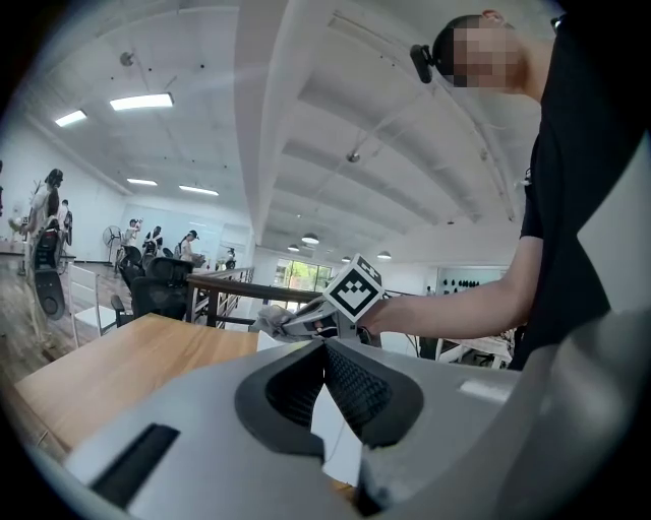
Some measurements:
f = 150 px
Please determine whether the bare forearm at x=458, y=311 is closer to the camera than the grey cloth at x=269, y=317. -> Yes.
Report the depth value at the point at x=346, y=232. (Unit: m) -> 6.296 meters.
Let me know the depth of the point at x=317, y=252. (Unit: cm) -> 627.9 centimeters.
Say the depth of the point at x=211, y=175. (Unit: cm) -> 377.9 centimeters.
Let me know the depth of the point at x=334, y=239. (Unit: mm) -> 6359 millimeters.
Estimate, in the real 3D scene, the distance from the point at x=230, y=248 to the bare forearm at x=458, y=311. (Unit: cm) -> 575.4 centimeters.
